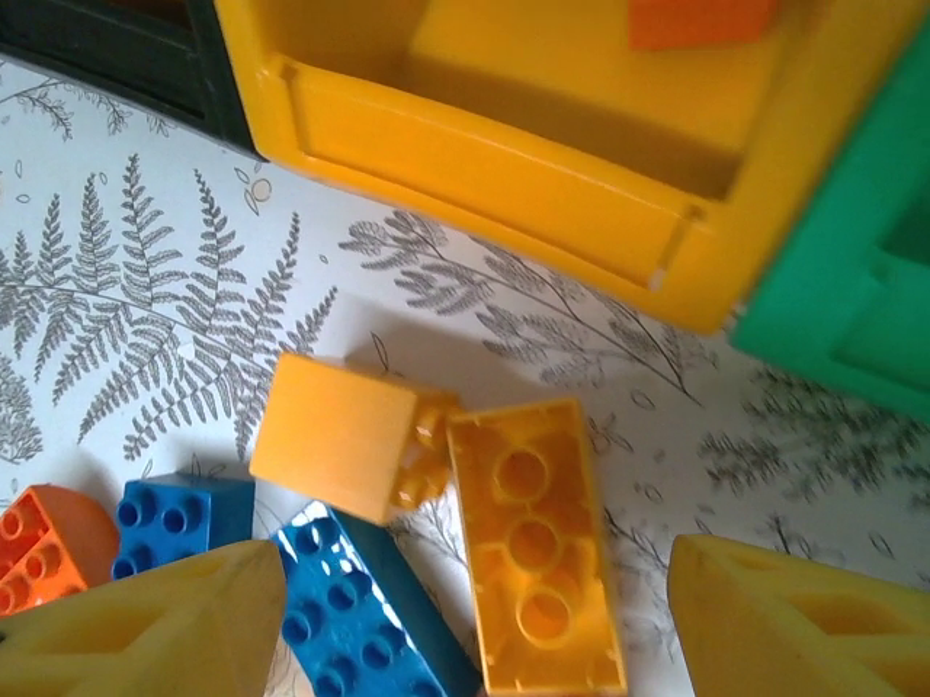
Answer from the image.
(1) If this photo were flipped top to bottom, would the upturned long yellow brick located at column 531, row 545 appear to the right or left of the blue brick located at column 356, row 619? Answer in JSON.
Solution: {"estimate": "right"}
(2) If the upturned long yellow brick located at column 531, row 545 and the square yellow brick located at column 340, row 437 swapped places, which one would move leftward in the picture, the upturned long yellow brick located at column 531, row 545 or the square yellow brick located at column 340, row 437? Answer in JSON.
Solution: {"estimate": "the upturned long yellow brick"}
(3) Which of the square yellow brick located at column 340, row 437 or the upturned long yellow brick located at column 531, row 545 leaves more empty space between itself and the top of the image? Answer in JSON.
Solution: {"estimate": "the upturned long yellow brick"}
